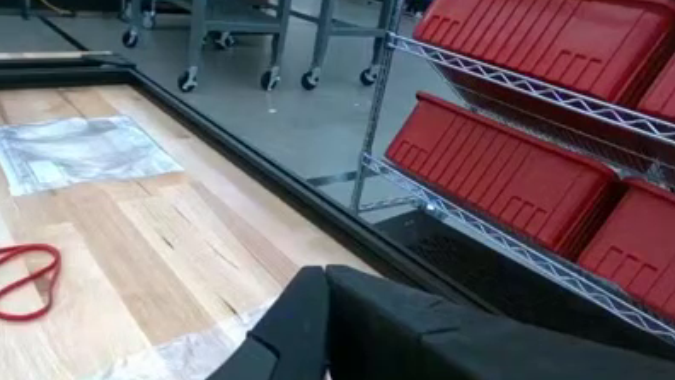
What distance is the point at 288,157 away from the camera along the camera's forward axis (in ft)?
8.546

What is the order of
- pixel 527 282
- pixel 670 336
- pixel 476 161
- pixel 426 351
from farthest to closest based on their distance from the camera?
pixel 476 161, pixel 670 336, pixel 527 282, pixel 426 351

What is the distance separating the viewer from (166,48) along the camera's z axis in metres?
4.088

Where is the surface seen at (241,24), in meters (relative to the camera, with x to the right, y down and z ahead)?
(-0.610, -1.033, 3.404)

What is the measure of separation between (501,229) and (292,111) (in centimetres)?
210.3

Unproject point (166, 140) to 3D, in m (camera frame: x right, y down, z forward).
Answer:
(-0.187, -0.054, 0.580)

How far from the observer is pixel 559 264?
1199 mm

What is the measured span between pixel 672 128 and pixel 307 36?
3634 mm

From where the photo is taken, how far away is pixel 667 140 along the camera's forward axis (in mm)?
991

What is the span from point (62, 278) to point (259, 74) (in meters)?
3.625

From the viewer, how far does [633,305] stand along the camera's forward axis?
43.67 inches

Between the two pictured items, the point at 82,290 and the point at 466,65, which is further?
the point at 466,65

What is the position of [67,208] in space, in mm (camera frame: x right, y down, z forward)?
(-217, 15, 419)

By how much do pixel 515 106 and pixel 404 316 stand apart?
136.1 cm

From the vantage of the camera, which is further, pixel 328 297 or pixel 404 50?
pixel 404 50

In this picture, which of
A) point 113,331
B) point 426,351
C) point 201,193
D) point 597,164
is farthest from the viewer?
point 597,164

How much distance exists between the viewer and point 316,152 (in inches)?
106.97

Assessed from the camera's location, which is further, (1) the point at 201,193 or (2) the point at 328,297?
(1) the point at 201,193

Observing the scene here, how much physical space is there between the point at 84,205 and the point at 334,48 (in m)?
4.188

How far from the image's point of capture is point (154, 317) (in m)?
0.327

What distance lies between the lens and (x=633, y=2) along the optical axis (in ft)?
3.663

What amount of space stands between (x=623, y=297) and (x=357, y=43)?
3834mm

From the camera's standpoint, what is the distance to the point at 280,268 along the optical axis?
40.5 centimetres
